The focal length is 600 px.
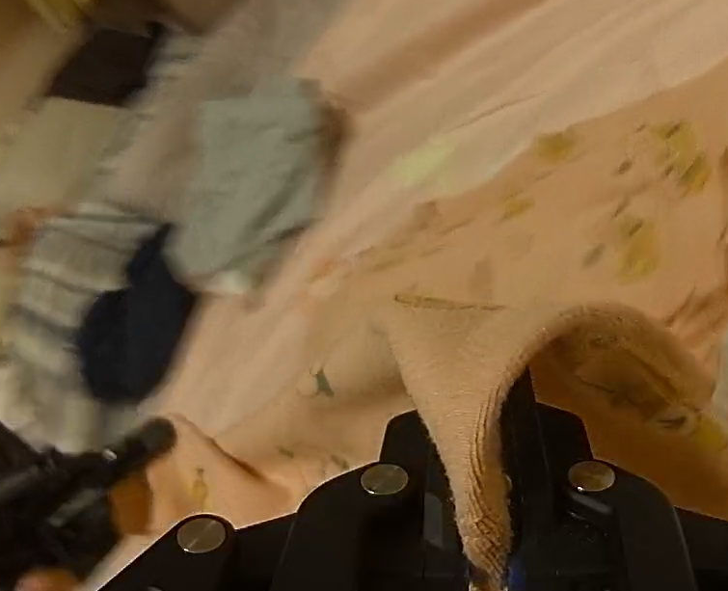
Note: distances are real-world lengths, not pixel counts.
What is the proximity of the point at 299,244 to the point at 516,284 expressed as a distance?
0.355 m

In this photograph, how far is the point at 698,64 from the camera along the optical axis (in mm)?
266

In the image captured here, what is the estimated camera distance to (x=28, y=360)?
2.880 feet

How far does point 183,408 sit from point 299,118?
1.197 feet

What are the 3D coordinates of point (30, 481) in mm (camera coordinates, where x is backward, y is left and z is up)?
(-263, 175, -100)

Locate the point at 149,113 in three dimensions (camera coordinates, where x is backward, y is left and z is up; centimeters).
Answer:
(-121.2, 48.5, 38.0)

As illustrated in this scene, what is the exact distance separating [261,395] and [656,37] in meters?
0.428

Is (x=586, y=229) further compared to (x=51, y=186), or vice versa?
(x=51, y=186)

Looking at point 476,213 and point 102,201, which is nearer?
point 476,213

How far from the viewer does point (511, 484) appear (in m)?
0.081

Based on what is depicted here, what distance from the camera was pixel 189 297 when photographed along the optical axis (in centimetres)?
78.0

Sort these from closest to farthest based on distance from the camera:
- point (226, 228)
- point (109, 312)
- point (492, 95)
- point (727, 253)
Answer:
point (727, 253) < point (492, 95) < point (226, 228) < point (109, 312)

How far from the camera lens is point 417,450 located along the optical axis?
91 mm

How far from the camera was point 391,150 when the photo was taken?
54.3cm

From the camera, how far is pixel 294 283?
1.925 ft

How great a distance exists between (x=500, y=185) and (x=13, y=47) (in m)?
1.645

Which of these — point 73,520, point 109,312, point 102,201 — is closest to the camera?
point 73,520

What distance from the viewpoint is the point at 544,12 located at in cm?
43.4

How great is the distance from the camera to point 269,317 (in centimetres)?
59.9

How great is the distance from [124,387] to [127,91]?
800 millimetres

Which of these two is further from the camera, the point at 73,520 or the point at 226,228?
the point at 226,228

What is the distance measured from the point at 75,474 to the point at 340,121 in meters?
0.505

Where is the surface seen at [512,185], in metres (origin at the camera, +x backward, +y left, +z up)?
(-0.359, -0.092, 0.068)
